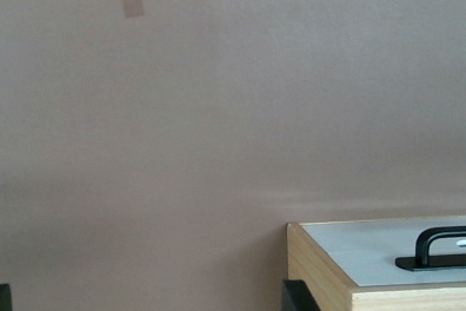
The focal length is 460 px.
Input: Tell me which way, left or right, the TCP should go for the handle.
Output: right
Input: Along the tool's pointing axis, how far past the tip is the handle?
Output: 24.7cm
